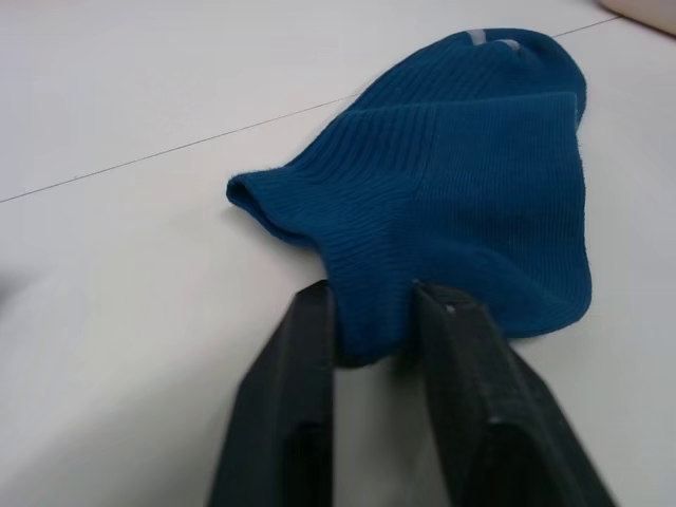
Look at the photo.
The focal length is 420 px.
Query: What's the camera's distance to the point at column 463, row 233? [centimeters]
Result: That's 11.0 cm.
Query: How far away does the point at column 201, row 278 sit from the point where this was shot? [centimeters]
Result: It's about 11.0 cm away.
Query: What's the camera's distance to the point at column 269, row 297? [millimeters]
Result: The depth is 105 mm.
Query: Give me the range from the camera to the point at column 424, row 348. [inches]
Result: 3.3 in from the camera.
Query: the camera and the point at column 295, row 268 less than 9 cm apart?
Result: No
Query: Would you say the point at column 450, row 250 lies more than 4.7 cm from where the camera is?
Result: Yes
